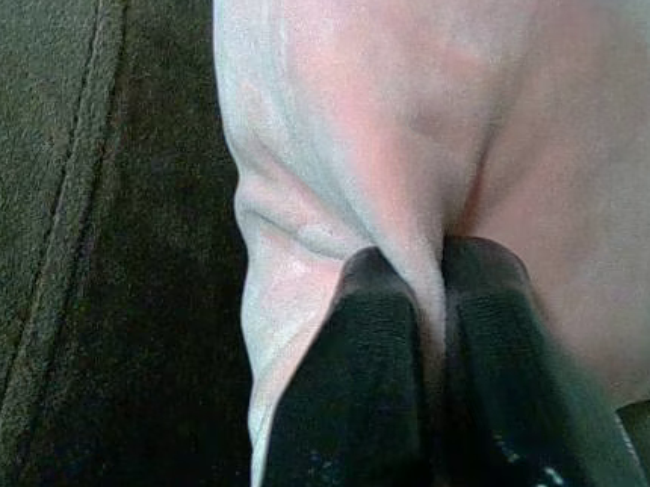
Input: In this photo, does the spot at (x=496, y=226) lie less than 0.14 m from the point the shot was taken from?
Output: yes
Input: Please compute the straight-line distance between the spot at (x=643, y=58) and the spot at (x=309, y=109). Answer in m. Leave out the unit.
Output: 0.069
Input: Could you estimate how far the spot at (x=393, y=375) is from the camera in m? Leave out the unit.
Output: 0.065
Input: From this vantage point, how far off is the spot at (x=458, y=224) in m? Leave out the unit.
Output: 0.100
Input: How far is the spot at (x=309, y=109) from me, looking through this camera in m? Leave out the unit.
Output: 0.096
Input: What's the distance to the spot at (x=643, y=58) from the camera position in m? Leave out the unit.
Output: 0.114
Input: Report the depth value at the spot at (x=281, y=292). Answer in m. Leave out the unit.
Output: 0.122
